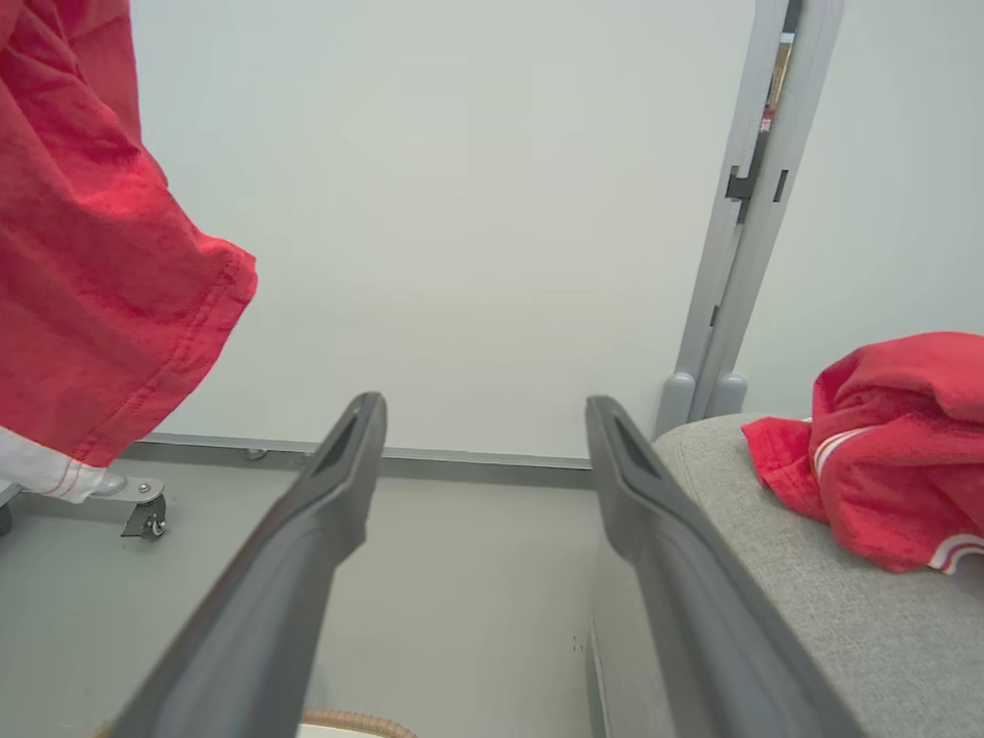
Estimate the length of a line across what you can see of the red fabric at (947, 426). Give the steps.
Real size ~ 12.5 cm
Edges: (924, 565), (964, 334)
Apparent size = sqrt((964 - 924)**2 + (565 - 334)**2) = 234 px
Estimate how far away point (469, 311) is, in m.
0.675
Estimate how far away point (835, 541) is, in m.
0.294
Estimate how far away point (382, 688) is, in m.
0.574
